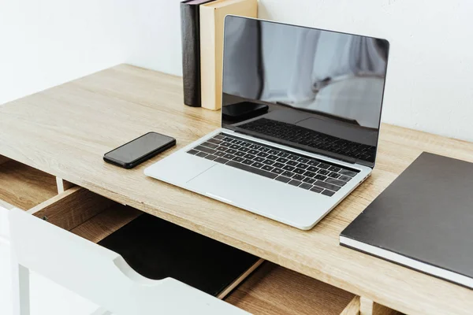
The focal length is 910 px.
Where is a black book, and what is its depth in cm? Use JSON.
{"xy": [180, 254], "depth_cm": 147.0}
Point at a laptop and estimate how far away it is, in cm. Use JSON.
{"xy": [288, 122], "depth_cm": 150.2}
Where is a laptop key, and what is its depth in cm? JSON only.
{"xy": [252, 169], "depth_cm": 143.9}
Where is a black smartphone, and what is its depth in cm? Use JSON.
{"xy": [139, 150], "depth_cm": 151.5}
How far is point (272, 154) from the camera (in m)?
1.48
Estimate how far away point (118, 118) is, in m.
1.67
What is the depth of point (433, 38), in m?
1.53
